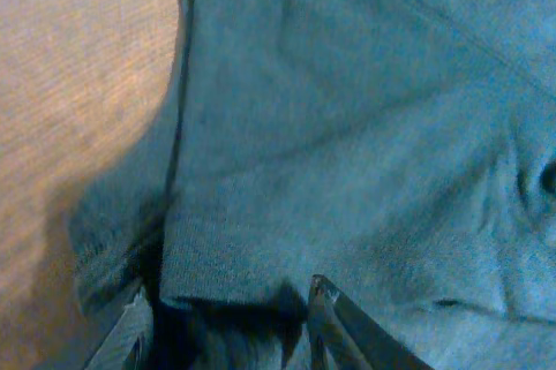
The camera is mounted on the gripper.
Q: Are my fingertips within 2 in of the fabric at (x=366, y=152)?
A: no
